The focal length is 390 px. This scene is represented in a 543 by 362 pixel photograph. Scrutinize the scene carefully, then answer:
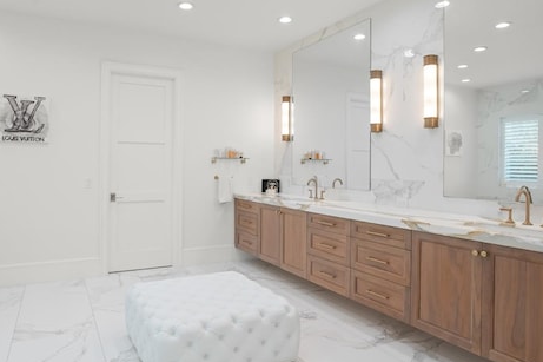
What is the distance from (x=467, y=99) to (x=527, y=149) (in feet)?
1.80

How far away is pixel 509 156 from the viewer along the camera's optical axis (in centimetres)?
273

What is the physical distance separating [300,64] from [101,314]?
3.45 meters

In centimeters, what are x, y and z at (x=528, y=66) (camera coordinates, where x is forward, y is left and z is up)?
(262, -163, 73)

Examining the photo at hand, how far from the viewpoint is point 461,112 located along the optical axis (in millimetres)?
3013

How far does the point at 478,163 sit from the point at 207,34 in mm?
3183

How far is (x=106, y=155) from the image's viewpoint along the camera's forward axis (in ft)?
13.9

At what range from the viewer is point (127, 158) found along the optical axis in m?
4.43

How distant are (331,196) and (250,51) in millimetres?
2249

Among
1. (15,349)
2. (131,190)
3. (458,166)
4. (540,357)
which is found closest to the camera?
(540,357)

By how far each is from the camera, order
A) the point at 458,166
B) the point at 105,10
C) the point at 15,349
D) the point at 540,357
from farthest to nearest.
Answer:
the point at 105,10
the point at 458,166
the point at 15,349
the point at 540,357

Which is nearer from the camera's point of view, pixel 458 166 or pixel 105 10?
pixel 458 166

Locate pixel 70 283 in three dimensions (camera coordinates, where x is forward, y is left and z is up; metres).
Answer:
(3.96, 2.11, -1.07)

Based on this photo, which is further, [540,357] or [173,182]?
[173,182]

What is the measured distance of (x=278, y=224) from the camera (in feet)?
13.8

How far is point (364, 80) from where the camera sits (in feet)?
12.6

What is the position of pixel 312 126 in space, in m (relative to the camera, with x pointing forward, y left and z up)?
(4.57, -0.47, 0.63)

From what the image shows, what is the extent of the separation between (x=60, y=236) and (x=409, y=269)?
11.3 ft

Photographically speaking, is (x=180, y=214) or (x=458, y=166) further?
(x=180, y=214)

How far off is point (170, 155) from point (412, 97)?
277 cm

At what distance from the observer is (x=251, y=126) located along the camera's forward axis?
5.15m

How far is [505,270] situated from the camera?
2.21 m

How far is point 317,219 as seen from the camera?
3.61 meters
